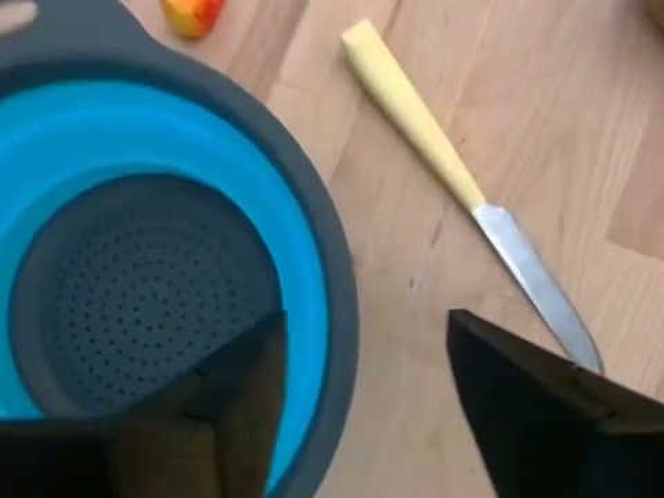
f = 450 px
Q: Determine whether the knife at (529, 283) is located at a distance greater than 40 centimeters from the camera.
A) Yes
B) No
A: B
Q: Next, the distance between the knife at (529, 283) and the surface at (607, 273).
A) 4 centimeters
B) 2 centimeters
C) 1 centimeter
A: A
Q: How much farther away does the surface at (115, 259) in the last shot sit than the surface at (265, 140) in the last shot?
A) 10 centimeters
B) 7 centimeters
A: B
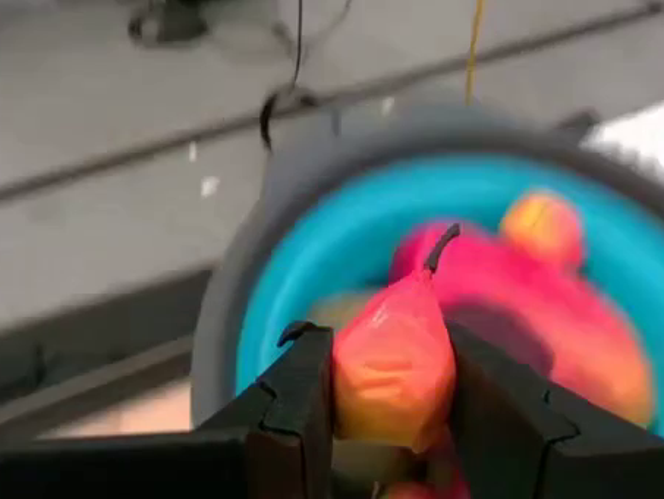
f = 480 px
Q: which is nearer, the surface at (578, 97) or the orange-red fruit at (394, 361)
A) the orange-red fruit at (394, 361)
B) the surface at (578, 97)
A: A
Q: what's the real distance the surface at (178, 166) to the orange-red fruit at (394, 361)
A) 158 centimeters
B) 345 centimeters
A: A
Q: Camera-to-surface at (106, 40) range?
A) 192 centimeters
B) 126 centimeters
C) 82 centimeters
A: A
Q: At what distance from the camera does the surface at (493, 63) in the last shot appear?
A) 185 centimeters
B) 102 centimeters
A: A
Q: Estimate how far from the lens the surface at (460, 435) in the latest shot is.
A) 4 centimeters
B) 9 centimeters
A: B
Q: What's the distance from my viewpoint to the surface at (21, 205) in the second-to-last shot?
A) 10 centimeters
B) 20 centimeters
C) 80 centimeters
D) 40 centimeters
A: B
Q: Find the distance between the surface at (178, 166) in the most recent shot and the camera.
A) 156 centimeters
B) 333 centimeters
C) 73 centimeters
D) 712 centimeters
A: A
